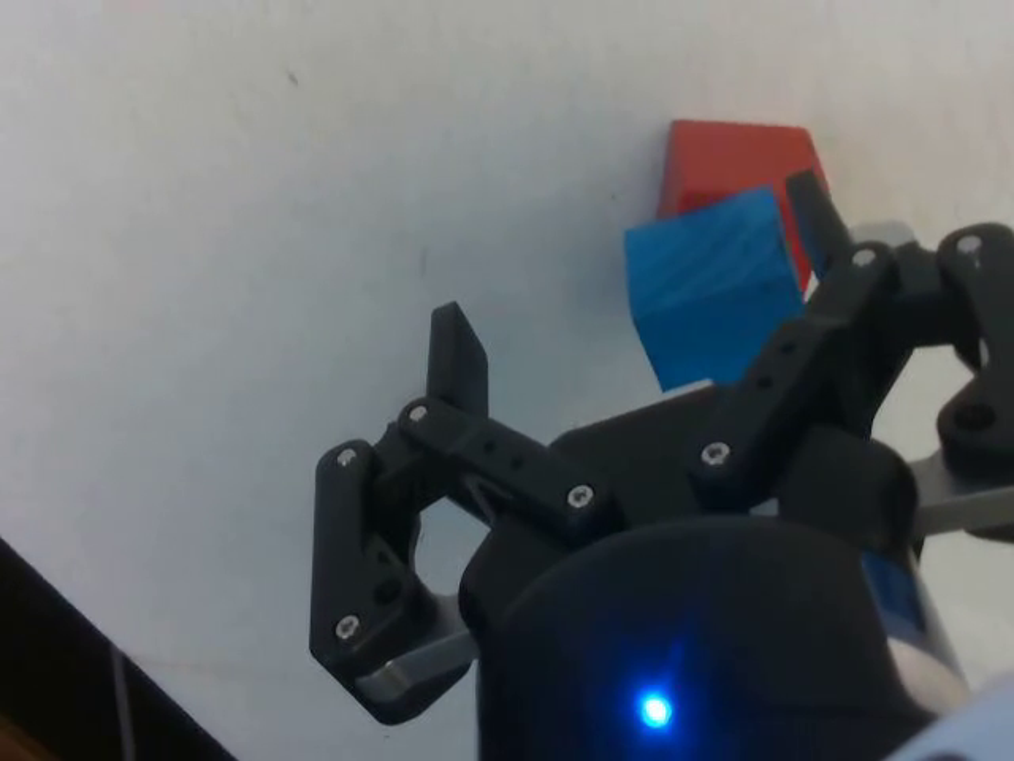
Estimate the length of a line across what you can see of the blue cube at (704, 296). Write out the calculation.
Physical size ≈ 4.6 cm
Endpoints: (632, 315), (794, 273)
Size in the image = √((794 − 632)² + (315 − 273)²) = 167 px
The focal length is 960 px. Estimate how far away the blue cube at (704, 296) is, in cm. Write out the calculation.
Distance = focal length × physical size ÷ size in the image = 960 × 4.6 ÷ 167 = 26.4 cm
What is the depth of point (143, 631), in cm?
58.9
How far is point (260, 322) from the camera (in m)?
0.423
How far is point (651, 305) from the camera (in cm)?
28.0
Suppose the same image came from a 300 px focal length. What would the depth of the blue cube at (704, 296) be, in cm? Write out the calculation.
Distance = focal length × physical size ÷ size in the image = 300 × 4.6 ÷ 167 = 8.3 cm
